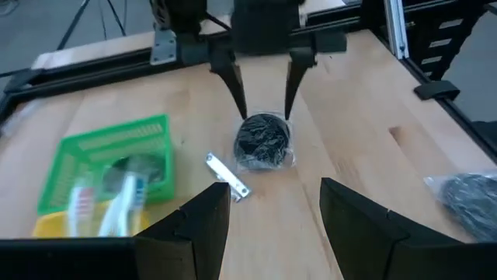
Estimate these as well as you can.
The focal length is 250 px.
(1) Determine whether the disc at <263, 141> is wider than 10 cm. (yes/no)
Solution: no
